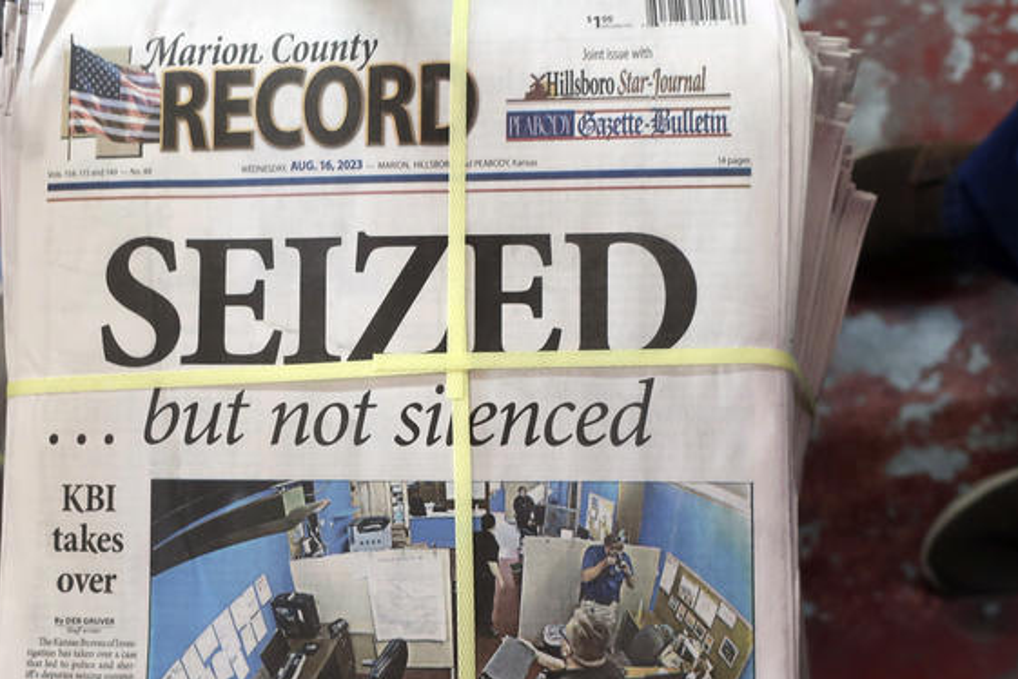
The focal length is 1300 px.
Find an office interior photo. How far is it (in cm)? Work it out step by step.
Location: (378, 629)
Edges: (155, 639), (748, 607)
Span in pixels = √((748 − 155)² + (639 − 607)²) = 594 px
True span ≈ 22.0 cm
Distance = focal length × true span ÷ span in pixels = 1300 × 22.0 ÷ 594 = 48.1 cm
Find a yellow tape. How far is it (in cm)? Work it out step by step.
Location: (409, 369)
Edges: (6, 391), (790, 358)
Span in pixels = √((790 − 6)² + (391 − 358)²) = 785 px
True span ≈ 28.9 cm
Distance = focal length × true span ÷ span in pixels = 1300 × 28.9 ÷ 785 = 47.9 cm
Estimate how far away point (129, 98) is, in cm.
49.4
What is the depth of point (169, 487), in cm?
49.0
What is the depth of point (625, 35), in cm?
48.2
